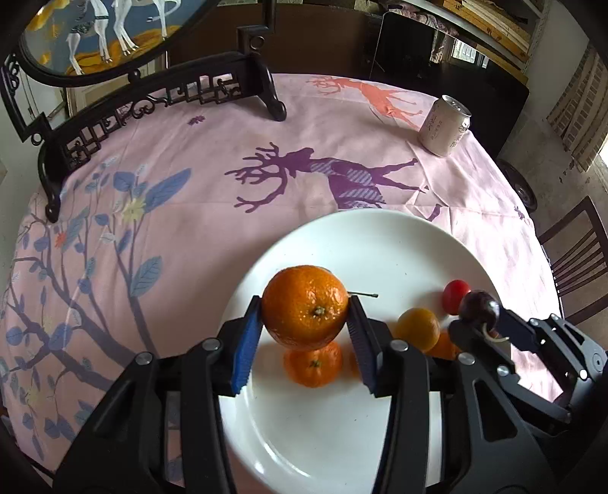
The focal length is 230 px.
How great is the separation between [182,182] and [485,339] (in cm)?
29.0

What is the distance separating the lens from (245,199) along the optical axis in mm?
216

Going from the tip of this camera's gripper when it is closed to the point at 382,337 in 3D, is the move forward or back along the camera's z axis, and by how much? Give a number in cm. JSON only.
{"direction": "back", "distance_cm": 4.6}

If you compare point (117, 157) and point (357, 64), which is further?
point (357, 64)

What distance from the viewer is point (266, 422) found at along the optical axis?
0.399ft

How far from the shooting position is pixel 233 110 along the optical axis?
0.301 metres

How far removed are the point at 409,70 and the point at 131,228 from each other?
247.2cm

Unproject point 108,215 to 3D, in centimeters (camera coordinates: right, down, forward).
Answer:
(-22.1, -2.9, 19.3)

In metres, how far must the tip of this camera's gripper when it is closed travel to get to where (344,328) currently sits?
0.058

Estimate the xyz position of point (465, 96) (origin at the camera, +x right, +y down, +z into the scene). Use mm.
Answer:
(1225, -1099, 1196)

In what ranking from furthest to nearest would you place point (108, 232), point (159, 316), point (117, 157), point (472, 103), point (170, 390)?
point (472, 103)
point (117, 157)
point (108, 232)
point (159, 316)
point (170, 390)

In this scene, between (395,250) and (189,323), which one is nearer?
(189,323)

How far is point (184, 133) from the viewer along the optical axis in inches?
10.52

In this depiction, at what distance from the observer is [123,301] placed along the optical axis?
0.516 ft

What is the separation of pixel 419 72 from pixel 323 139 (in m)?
2.307

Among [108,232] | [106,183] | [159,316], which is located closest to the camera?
[159,316]

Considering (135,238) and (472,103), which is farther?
(472,103)

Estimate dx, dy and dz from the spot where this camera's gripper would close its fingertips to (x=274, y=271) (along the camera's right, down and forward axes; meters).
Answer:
(-0.021, -0.014, 0.030)

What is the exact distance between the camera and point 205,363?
6.6cm

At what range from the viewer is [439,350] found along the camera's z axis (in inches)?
5.49

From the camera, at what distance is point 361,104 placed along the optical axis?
0.351 meters

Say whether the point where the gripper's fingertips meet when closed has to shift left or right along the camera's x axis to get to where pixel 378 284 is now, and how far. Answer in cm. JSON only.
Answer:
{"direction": "right", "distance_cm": 6.2}

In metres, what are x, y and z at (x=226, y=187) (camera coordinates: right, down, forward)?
(-0.078, -0.054, 0.222)

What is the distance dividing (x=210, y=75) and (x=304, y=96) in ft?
0.534

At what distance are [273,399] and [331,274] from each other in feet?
0.329

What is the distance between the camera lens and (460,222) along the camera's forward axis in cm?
23.5

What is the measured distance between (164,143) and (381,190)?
28.5 centimetres
